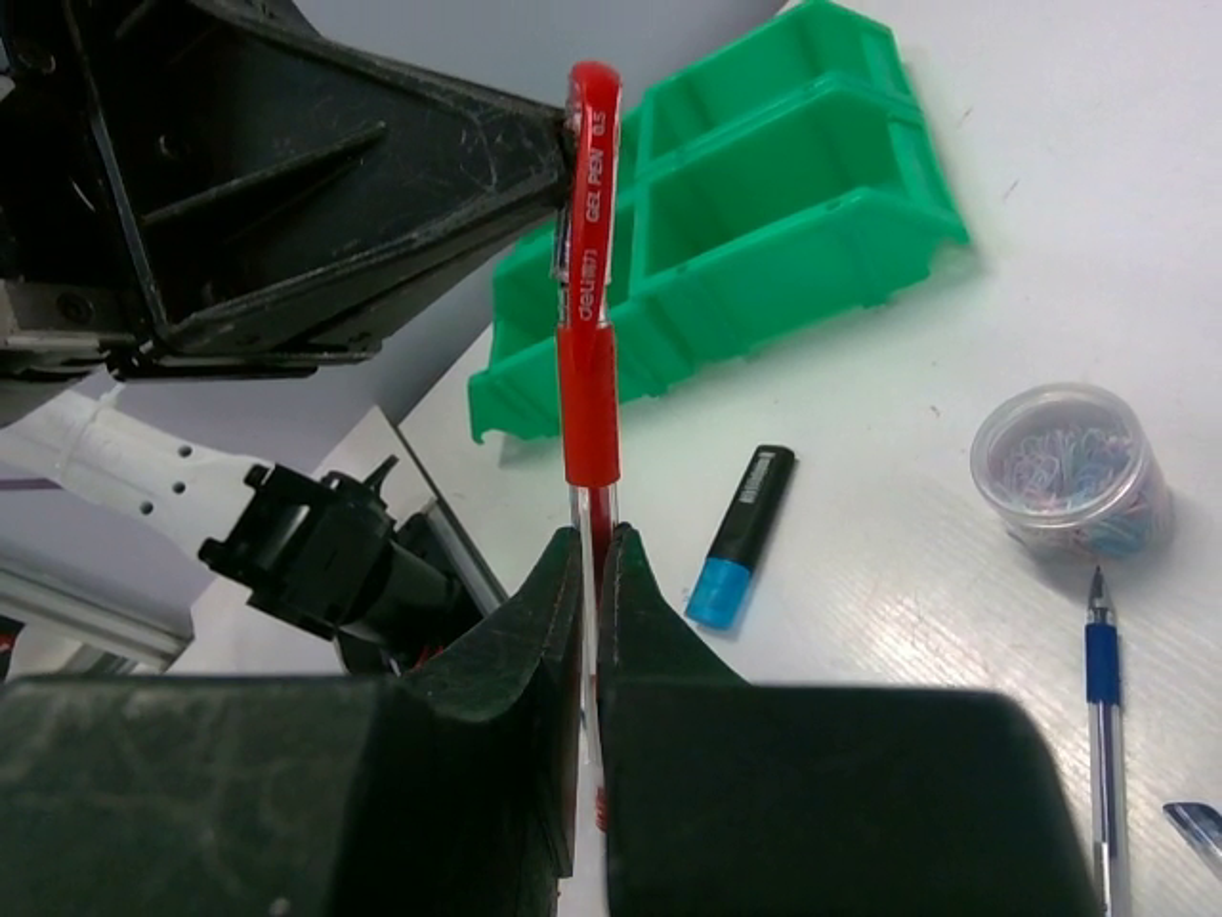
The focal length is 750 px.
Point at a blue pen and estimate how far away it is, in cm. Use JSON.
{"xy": [1102, 707], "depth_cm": 26.4}
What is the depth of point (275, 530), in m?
0.40
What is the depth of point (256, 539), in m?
0.40
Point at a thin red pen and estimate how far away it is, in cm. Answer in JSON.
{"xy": [589, 287], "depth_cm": 12.2}
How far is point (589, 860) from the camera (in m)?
0.07
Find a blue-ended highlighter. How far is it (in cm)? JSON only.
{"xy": [741, 535], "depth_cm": 38.5}
